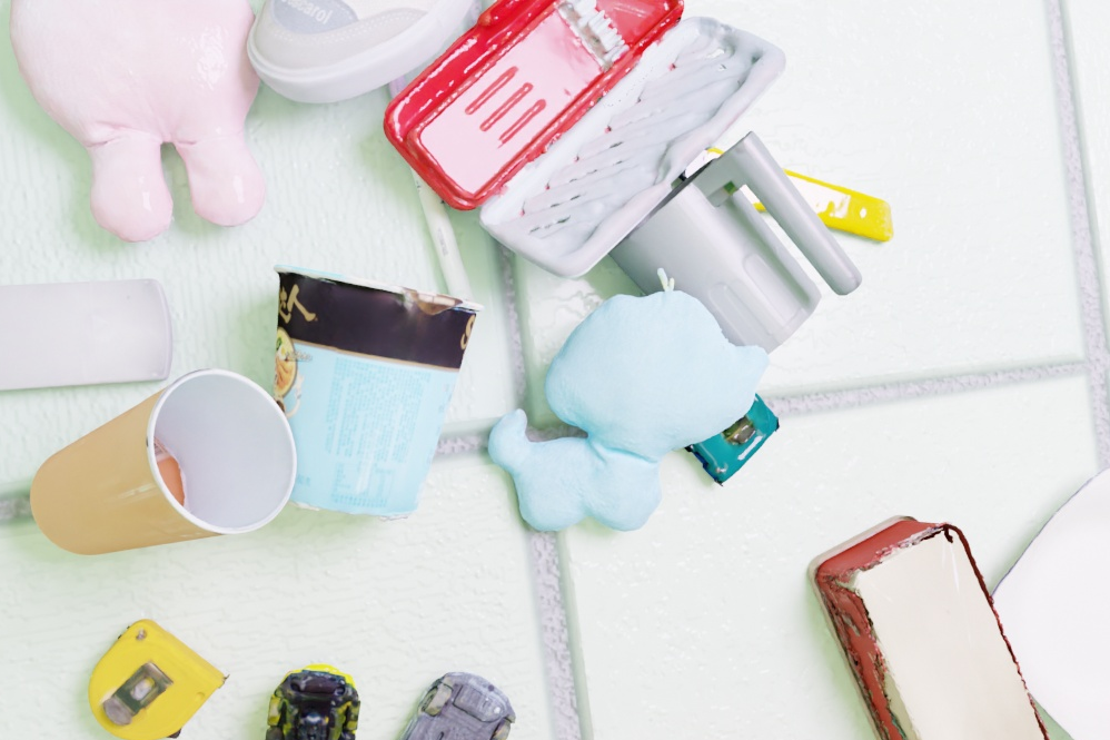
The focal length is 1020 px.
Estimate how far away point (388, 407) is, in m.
0.488
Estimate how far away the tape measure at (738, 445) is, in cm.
62.9
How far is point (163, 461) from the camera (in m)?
0.463
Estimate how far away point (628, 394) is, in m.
0.555
